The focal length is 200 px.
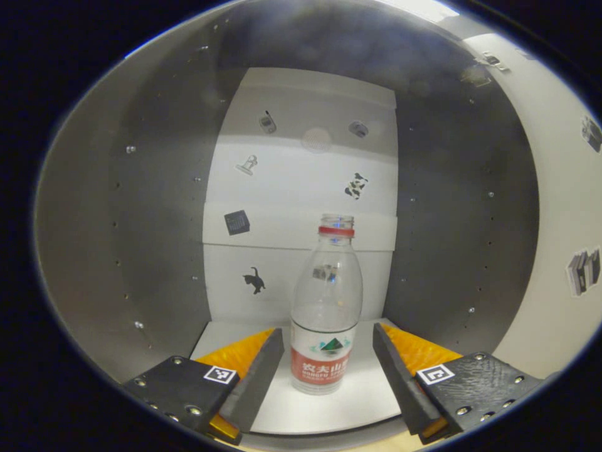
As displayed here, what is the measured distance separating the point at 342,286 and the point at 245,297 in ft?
0.827

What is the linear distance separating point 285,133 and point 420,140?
0.829 ft

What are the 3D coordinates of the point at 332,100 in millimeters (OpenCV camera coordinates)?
(56, -306, 349)

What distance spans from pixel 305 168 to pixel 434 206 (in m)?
0.234

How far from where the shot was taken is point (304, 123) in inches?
13.56

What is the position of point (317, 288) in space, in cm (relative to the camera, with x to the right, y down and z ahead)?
(1.2, 5.5, 14.9)

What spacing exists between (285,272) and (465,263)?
0.947 ft

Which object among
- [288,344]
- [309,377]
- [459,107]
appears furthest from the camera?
[288,344]

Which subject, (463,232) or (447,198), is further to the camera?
(447,198)

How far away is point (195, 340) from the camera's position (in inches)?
9.17

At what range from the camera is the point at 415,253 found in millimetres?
305

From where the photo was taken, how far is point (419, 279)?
285mm

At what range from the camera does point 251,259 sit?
0.337 metres

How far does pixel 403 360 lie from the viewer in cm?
7.8

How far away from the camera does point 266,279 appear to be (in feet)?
1.123

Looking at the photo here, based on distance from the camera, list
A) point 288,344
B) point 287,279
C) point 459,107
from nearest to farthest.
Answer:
point 459,107, point 288,344, point 287,279

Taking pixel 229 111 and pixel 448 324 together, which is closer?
pixel 448 324

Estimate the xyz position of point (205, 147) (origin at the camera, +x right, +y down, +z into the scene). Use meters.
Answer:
(-0.157, -0.141, 0.273)

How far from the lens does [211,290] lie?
328 millimetres

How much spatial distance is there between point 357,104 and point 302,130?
0.155 metres

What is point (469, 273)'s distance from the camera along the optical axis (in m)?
0.181

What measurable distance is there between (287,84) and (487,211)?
0.453 m
